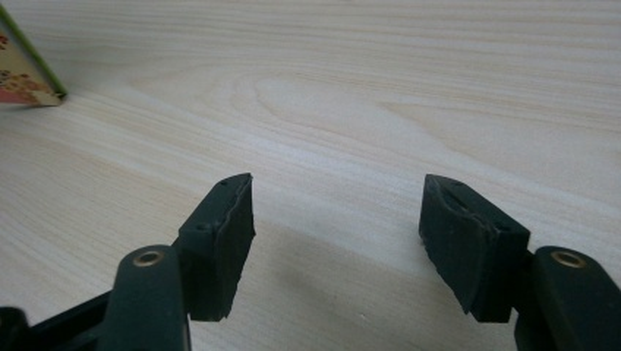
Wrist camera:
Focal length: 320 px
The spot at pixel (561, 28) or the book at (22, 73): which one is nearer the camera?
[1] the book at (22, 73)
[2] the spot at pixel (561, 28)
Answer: 2
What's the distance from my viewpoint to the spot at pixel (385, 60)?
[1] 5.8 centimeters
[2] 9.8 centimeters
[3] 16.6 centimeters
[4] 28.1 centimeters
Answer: 3
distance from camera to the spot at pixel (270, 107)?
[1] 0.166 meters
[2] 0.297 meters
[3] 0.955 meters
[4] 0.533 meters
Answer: 1
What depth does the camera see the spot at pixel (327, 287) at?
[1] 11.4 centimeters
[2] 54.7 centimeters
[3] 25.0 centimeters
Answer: 1
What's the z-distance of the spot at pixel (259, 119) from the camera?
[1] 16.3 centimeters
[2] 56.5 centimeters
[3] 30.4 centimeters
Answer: 1
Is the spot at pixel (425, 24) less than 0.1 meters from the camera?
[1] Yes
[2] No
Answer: 2
